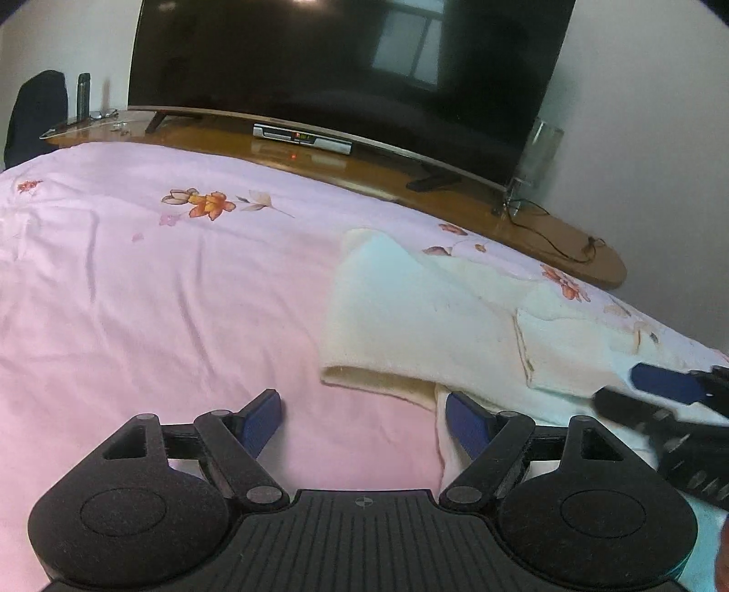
Prompt: Out of the spot at pixel (193, 393) and the spot at pixel (111, 438), which is closer in?
(A) the spot at pixel (111, 438) (B) the spot at pixel (193, 393)
Response: (A)

Prompt: Distance from the spot at pixel (248, 406) to the spot at pixel (169, 410)?
(A) 47mm (B) 69mm
Response: (A)

Prompt: Distance of the spot at pixel (78, 327) from the lens?
(A) 361mm (B) 226mm (C) 142mm (D) 576mm
Response: (C)

Prompt: How far do you reckon the spot at pixel (590, 406) is from the spot at pixel (193, 393)?
(A) 147mm (B) 58mm (C) 233mm (D) 92mm
Response: (C)

Prompt: What's the distance from my viewpoint to the spot at pixel (169, 410)?
(A) 62mm (B) 130mm (C) 274mm
Response: (B)

Prompt: i need the depth for the spot at pixel (250, 356)
(A) 75mm (B) 112mm (C) 167mm (D) 50mm
Response: (C)

Prompt: How much distance separates the camera from the spot at pixel (248, 406)?
(A) 117mm (B) 67mm (C) 38mm (D) 205mm
Response: (A)

